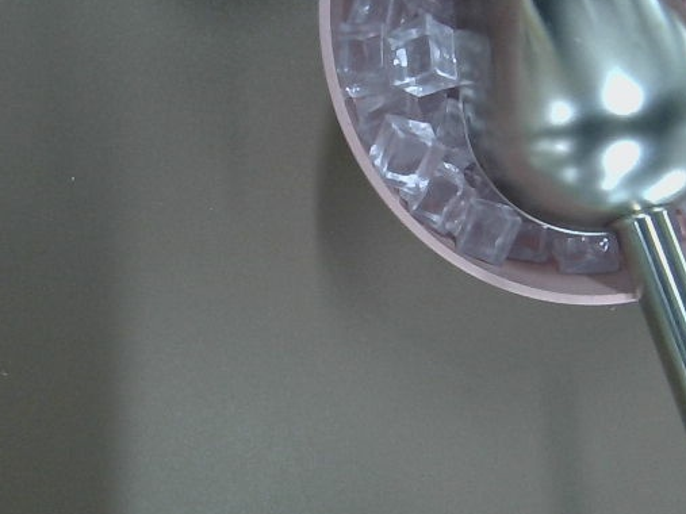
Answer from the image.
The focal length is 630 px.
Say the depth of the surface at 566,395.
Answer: Roughly 0.332 metres.
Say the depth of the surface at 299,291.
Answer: Roughly 0.310 metres.
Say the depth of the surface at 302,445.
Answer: Roughly 0.315 metres.
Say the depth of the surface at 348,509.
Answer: Roughly 0.320 metres.
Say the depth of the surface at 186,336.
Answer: Roughly 0.304 metres.
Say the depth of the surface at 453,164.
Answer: Roughly 0.250 metres.
